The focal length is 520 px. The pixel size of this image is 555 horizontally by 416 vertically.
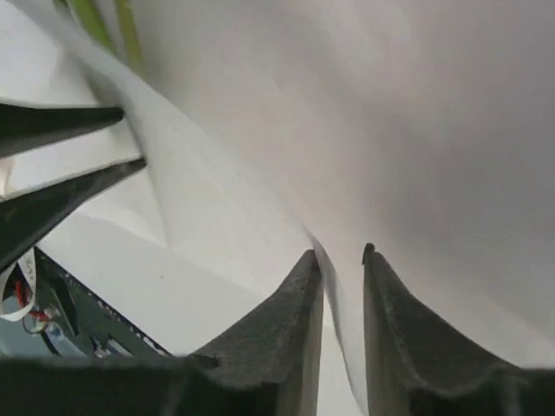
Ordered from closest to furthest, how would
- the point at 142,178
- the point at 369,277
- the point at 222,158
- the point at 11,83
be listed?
the point at 369,277 < the point at 222,158 < the point at 142,178 < the point at 11,83

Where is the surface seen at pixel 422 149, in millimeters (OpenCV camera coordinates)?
(36, -15, 125)

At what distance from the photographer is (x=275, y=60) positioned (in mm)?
146

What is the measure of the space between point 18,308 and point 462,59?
479 mm

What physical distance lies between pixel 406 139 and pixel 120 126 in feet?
0.470

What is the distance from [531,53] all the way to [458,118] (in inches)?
0.90

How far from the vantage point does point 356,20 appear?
120 mm

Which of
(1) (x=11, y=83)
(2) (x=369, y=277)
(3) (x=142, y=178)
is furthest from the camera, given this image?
(1) (x=11, y=83)

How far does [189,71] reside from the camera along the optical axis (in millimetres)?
176

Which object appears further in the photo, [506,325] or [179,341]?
[179,341]

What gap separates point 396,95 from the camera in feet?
0.403

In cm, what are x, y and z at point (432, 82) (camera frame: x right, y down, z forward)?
(3.5, -2.9, 11.4)

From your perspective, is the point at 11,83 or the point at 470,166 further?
the point at 11,83

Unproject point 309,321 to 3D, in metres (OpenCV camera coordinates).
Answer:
(0.007, 0.023, 0.107)

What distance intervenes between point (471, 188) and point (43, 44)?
201 mm

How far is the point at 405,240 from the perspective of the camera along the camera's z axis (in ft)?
0.482

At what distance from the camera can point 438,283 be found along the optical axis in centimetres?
14.6

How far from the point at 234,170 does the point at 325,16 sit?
0.077 meters

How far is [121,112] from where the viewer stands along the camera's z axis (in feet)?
0.715

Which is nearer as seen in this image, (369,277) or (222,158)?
(369,277)

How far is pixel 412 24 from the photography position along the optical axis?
0.361ft

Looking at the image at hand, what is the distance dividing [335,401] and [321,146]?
13.3cm

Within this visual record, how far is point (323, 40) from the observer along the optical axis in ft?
0.425
